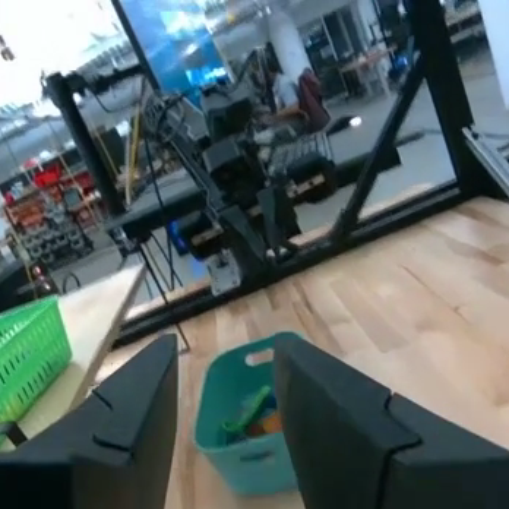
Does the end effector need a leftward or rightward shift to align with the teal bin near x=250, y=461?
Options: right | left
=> right
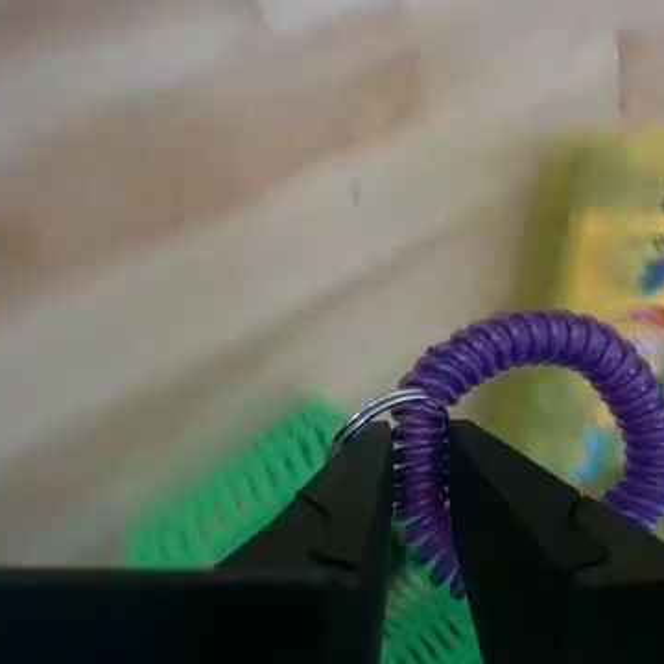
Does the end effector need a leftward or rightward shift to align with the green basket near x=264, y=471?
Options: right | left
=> left
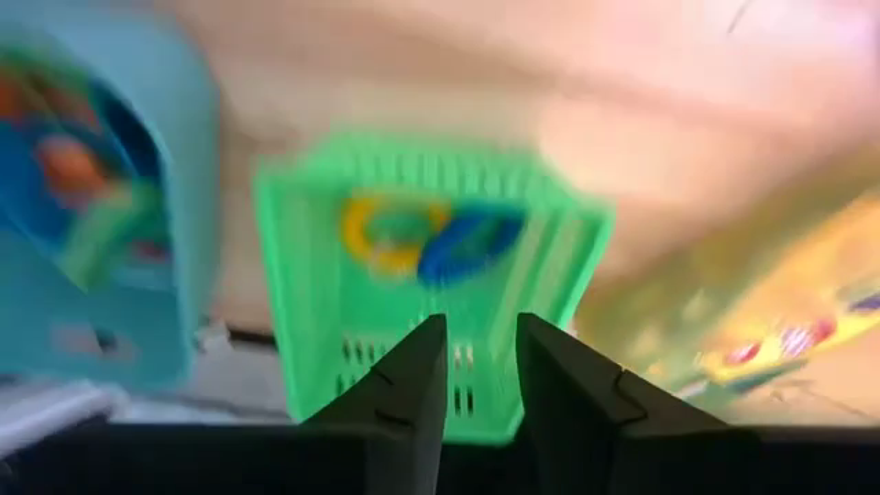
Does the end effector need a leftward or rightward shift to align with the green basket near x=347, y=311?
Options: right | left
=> left
